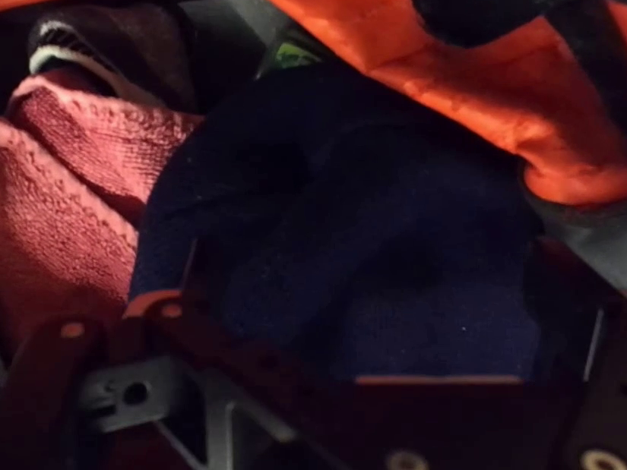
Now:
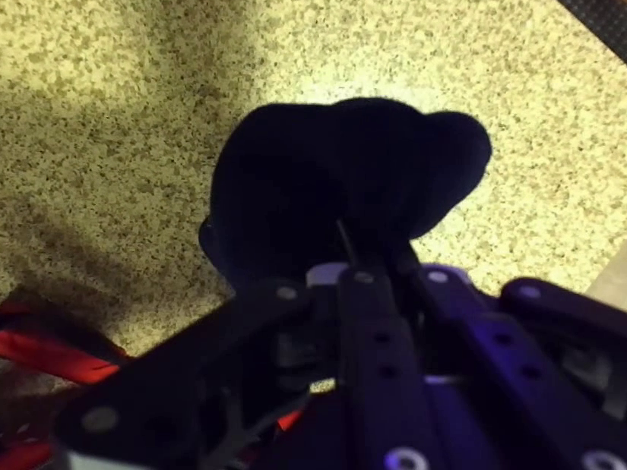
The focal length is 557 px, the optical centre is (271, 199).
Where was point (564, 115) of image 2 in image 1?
out of view
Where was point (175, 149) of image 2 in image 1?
out of view
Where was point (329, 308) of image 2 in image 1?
on the gripper
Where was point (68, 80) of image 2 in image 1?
out of view
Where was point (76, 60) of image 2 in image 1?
out of view
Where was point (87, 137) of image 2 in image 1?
out of view
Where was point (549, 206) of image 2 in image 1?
out of view
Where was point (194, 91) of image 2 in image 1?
out of view
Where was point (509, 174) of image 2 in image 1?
out of view
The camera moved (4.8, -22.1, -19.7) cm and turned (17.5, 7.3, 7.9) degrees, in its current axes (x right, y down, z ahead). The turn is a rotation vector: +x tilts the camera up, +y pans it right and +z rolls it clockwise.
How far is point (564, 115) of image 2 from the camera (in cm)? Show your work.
In image 1: out of view, so can't triangulate
Depth ≈ 45.9 cm
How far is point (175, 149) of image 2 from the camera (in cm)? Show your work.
In image 1: out of view, so can't triangulate
Depth ≈ 43.4 cm
